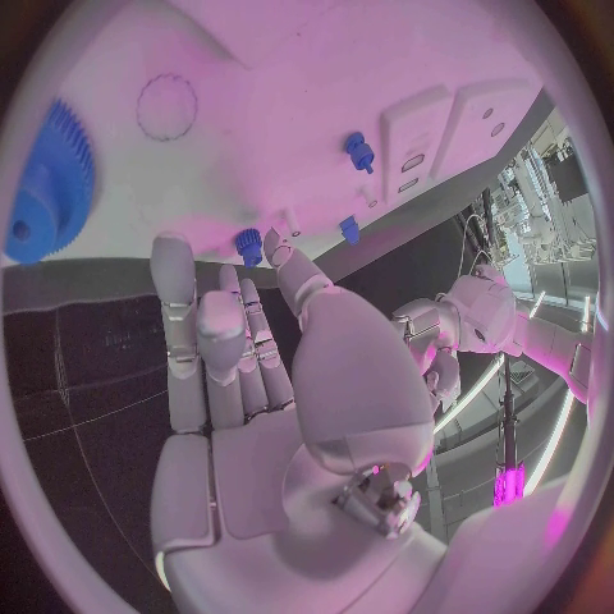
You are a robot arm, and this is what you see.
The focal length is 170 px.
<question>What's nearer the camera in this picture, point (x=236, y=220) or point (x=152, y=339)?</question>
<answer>point (x=236, y=220)</answer>
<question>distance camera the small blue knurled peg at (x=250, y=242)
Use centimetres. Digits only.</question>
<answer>13.3</answer>
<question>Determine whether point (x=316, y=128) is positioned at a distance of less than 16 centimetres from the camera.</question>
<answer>Yes.</answer>
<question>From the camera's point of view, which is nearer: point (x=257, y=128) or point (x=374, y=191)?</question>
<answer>point (x=257, y=128)</answer>
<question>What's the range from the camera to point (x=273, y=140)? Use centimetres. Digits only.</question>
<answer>7.2</answer>
